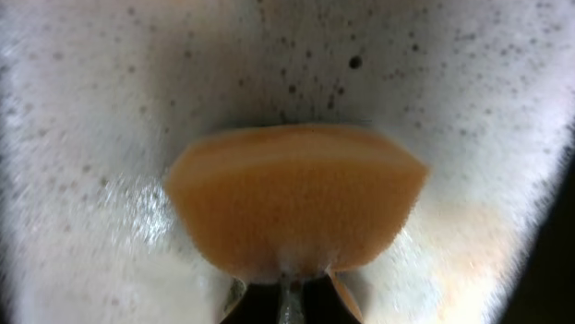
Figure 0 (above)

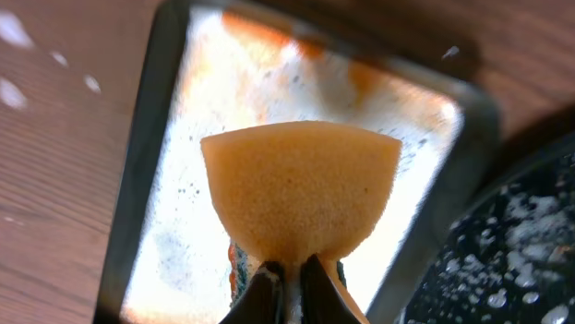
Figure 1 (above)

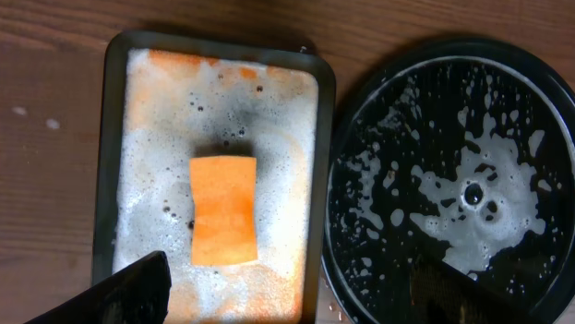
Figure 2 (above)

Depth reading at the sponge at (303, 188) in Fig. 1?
9.0 centimetres.

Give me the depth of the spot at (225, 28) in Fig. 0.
8.1 centimetres.

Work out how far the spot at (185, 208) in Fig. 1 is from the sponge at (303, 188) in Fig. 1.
14.9 centimetres.

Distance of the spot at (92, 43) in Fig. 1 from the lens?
20.3 centimetres.

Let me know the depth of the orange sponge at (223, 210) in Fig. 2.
25.4 centimetres.

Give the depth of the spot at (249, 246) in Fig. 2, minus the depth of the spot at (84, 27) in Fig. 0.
18.0 centimetres.

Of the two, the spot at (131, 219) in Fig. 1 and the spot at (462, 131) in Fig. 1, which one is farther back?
The spot at (131, 219) in Fig. 1.

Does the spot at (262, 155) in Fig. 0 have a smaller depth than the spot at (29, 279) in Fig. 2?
Yes.

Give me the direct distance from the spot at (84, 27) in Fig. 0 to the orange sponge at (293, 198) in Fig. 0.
7.2 centimetres.

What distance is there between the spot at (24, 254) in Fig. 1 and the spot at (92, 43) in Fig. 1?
19.1 centimetres.

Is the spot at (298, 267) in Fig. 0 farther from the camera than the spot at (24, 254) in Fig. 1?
No.

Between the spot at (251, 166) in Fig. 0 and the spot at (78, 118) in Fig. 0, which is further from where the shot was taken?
The spot at (78, 118) in Fig. 0.

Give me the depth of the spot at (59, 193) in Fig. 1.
23.6 centimetres.

